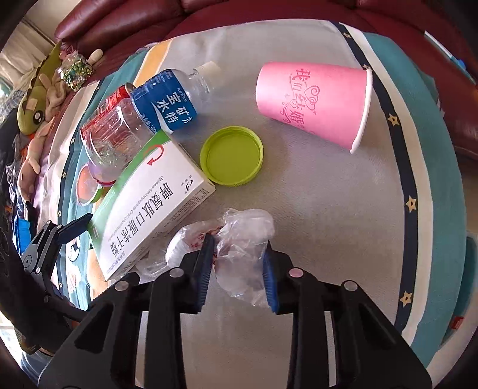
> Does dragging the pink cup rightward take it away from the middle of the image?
yes
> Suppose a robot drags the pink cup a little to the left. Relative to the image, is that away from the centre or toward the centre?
toward the centre
